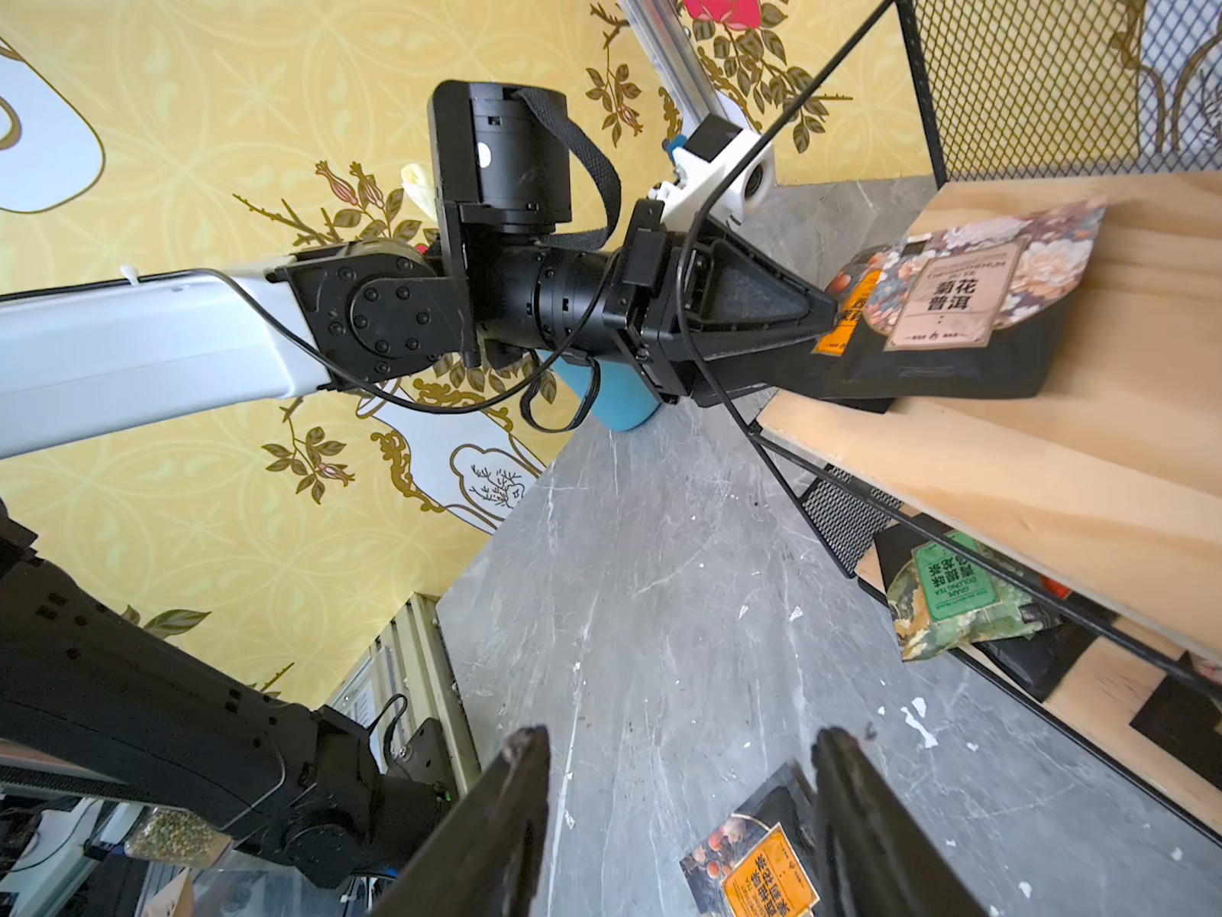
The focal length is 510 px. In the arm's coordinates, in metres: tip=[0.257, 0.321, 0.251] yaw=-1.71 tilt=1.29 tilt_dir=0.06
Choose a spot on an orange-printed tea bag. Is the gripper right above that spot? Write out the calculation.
Orange-printed tea bag: pixel (846, 319)
Spot straight below the gripper: (964, 902)
Error right in the image: about 0.051 m (measured in the arm's xy plane; from this camera angle, the point appears left of the landing spot)
Error up in the image: about 0.163 m
Image right, in the arm's axes = (cos(yaw), sin(yaw)) = (cos(-1.71), sin(-1.71)) = (-0.139, -0.990)
Image up, in the arm's axes = (-sin(yaw), cos(yaw)) = (0.990, -0.139)
Move = error right * image right + error up * image up = 0.051 * (-0.139, -0.990) + 0.163 * (0.990, -0.139) = (0.154, -0.073) m
Goal = tip + move = (0.257, 0.321) + (0.154, -0.073) = (0.411, 0.248) m
Length of the move = sqrt(0.154^2 + (-0.073)^2) = 0.170 m
Lined up (within 0.02 m)? 0.170 >= 0.02, so no
